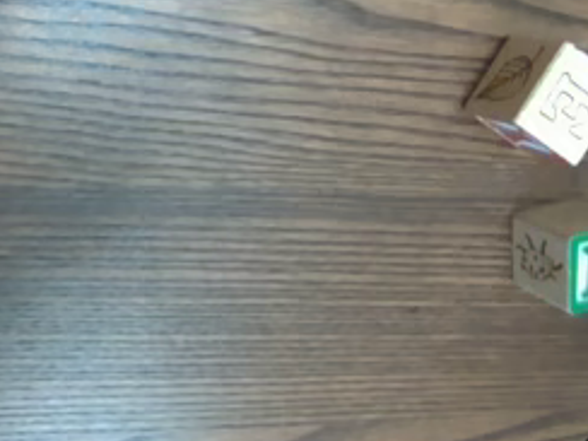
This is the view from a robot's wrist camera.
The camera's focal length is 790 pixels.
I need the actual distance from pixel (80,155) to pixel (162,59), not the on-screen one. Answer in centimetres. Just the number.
4.0
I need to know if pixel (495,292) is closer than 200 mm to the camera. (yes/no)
no
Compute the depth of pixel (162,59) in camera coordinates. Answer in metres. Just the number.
0.243
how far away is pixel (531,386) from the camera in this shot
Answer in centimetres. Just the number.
33.9
